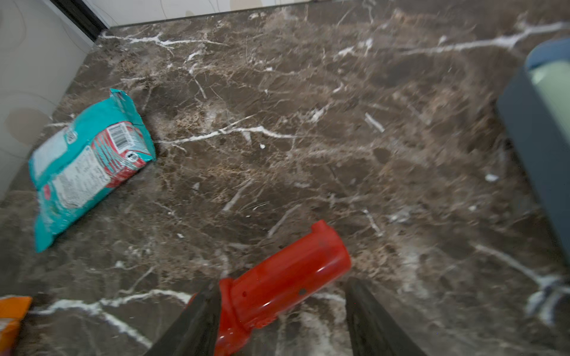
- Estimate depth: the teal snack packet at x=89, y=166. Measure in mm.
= 223
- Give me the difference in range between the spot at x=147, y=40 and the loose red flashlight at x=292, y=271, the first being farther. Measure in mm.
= 196
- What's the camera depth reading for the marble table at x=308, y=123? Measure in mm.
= 220
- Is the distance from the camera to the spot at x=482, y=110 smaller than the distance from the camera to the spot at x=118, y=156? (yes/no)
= yes
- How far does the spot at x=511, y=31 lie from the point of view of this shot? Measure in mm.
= 211
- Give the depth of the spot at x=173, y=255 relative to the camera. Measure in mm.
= 197
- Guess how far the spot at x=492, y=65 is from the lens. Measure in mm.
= 202
